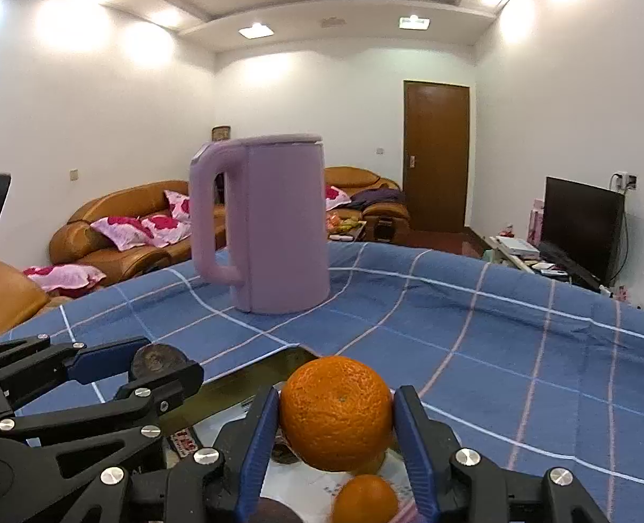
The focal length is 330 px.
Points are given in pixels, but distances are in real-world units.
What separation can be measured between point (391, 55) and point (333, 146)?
60.87 inches

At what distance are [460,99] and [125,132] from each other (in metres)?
3.992

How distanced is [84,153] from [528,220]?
3819 mm

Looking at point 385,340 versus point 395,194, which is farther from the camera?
point 395,194

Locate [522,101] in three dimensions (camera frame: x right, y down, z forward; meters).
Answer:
(1.734, -1.503, 2.267)

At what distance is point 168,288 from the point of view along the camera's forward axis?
16.59 inches

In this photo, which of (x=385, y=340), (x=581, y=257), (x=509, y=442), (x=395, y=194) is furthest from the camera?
(x=395, y=194)

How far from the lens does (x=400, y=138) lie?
158.39 inches

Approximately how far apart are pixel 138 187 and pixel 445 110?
12.246ft

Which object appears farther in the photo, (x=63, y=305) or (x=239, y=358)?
(x=63, y=305)

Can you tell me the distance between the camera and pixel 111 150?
99.17 inches

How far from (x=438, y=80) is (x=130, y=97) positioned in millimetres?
3681

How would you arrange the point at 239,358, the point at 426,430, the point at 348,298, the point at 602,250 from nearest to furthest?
the point at 426,430 → the point at 239,358 → the point at 348,298 → the point at 602,250

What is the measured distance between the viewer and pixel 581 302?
0.914ft

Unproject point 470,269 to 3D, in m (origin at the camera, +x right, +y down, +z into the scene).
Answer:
(0.181, 0.006, 0.373)

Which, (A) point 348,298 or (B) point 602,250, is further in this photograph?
(B) point 602,250

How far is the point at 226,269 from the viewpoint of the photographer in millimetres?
372

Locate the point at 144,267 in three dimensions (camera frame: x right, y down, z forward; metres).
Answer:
(-1.136, 0.004, 1.882)

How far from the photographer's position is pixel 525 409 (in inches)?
8.36

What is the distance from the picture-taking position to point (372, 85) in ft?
12.684

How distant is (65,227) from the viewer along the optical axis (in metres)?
1.933

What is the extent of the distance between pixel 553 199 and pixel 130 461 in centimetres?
215.8

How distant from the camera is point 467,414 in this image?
0.713 ft
